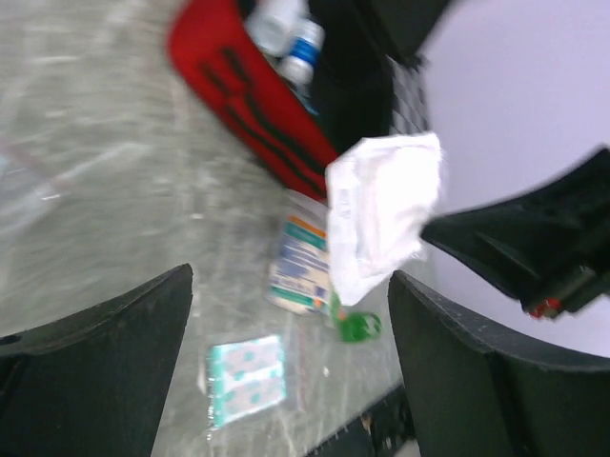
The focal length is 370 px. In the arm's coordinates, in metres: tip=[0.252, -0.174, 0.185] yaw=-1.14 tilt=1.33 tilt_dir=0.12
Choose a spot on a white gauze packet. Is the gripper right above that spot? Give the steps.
White gauze packet: pixel (384, 183)
Going straight down, the gripper lands at: (93, 300)
Offset right in the image ~ 0.078 m
Offset up in the image ~ 0.067 m
Image right, in the arm's axes = (cos(yaw), sin(yaw)) = (cos(-1.14), sin(-1.14)) = (0.418, -0.909)
Image up, in the arm's axes = (-sin(yaw), cos(yaw)) = (0.909, 0.418)
Move = offset right * image right + offset up * image up = 0.078 * (0.418, -0.909) + 0.067 * (0.909, 0.418) = (0.094, -0.043) m
Goal = tip + move = (0.252, -0.174) + (0.094, -0.043) = (0.346, -0.217) m
Length of the move = sqrt(0.094**2 + (-0.043)**2) = 0.103 m
Lined up (within 0.02 m)? 0.103 >= 0.02, so no
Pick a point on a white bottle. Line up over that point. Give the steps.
White bottle: pixel (297, 66)
Going straight down, the gripper lands at: (93, 300)
Offset right in the image ~ 0.154 m
Offset up in the image ~ 0.275 m
Image right, in the arm's axes = (cos(yaw), sin(yaw)) = (cos(-1.14), sin(-1.14)) = (0.418, -0.909)
Image up, in the arm's axes = (-sin(yaw), cos(yaw)) = (0.909, 0.418)
Move = offset right * image right + offset up * image up = 0.154 * (0.418, -0.909) + 0.275 * (0.909, 0.418) = (0.314, -0.025) m
Goal = tip + move = (0.252, -0.174) + (0.314, -0.025) = (0.566, -0.199) m
Length of the move = sqrt(0.314**2 + (-0.025)**2) = 0.315 m
Lined up before moving (within 0.02 m)? 0.315 >= 0.02, so no
